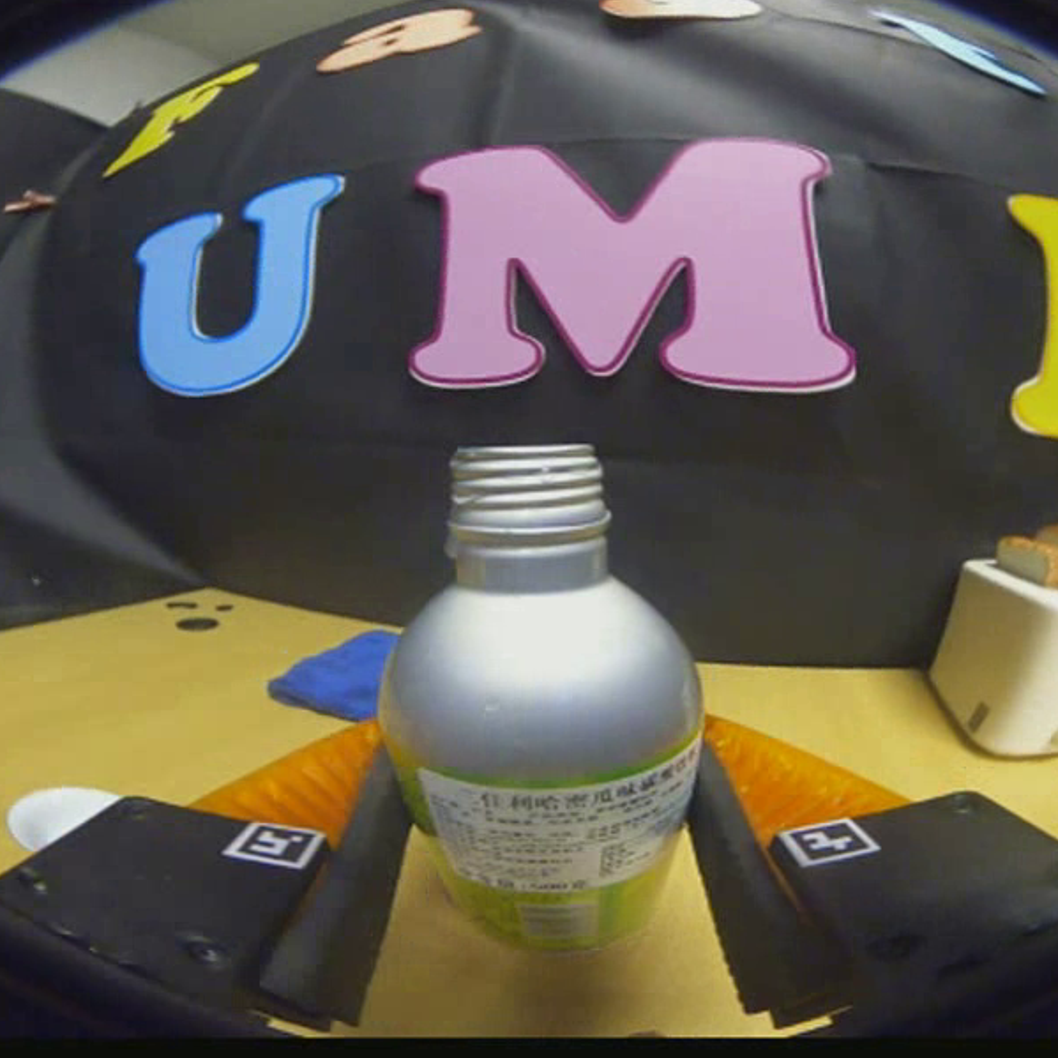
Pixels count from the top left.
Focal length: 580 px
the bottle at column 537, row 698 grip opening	0.061 m
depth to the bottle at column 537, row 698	0.094 m
